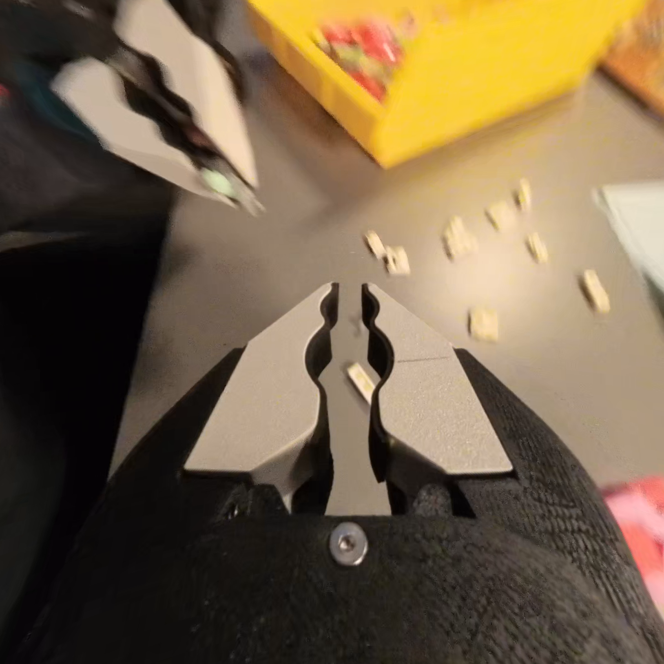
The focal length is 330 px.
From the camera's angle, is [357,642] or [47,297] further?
[47,297]

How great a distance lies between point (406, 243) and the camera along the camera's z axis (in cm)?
23.4

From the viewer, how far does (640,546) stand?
12.0 cm

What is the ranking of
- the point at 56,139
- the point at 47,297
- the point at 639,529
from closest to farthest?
the point at 639,529
the point at 56,139
the point at 47,297

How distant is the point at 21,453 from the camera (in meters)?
0.228

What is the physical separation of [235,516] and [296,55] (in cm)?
32.3

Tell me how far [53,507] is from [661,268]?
457mm

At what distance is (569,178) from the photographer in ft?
0.861

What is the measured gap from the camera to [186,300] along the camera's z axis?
21.5cm

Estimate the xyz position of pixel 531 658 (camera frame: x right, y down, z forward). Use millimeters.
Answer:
(24, 39, 40)

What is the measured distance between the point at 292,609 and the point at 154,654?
17mm

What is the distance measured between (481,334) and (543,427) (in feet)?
0.459

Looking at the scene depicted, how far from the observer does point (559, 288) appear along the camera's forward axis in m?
0.218

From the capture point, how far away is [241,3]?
37.5 centimetres

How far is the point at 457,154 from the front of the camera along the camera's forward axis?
27.4 centimetres

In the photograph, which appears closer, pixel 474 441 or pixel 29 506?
pixel 474 441

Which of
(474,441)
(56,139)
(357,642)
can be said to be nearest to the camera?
(357,642)

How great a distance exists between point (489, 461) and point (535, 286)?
198mm

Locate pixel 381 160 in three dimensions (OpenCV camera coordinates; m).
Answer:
(0.041, -0.139, 0.258)

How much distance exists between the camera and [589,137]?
11.19 inches

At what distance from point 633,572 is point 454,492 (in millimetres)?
27

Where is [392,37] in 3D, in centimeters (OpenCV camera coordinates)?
(6.6, -31.7, 33.4)
